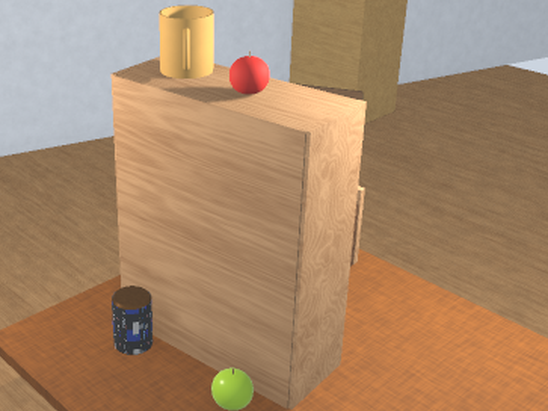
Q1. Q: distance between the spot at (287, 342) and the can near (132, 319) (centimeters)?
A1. 30

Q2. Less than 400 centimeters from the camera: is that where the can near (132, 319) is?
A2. yes

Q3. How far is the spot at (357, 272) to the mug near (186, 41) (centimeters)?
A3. 72

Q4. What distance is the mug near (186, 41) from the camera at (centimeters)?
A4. 128

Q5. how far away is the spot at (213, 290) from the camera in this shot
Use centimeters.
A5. 140

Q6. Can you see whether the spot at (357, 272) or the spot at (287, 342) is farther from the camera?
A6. spot at (357, 272)

